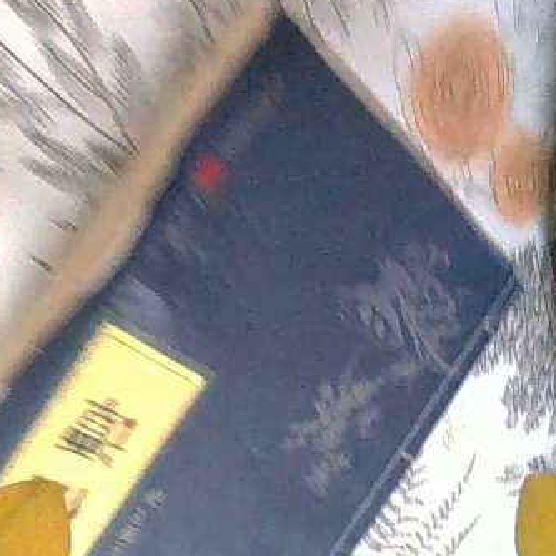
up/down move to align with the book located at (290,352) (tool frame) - 2.4 cm down
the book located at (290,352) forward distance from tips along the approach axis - 7.7 cm
